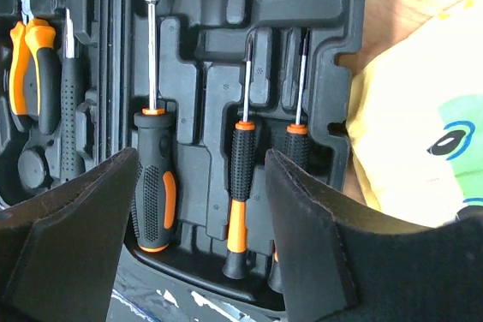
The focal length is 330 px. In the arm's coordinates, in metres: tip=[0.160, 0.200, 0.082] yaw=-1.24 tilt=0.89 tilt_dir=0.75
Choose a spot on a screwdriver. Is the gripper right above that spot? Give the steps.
Screwdriver: pixel (242, 161)
Spot straight below the gripper: (238, 143)
Offset right in the picture: about 0.003 m
Offset up in the picture: about -0.010 m
Picture right, in the arm's axes = (cos(yaw), sin(yaw)) = (cos(-1.24), sin(-1.24)) = (0.325, -0.946)
Picture up, in the arm's axes = (-sin(yaw), cos(yaw)) = (0.946, 0.325)
Move = offset right * picture right + offset up * picture up = 0.003 * (0.325, -0.946) + (-0.010) * (0.946, 0.325) = (-0.008, -0.006) m
Target = tip + move = (0.160, 0.200) + (-0.008, -0.006) = (0.152, 0.194) m
Length of the move = sqrt((-0.008)^2 + (-0.006)^2) = 0.010 m
Lined up (within 0.02 m)? 0.010 < 0.02, so yes
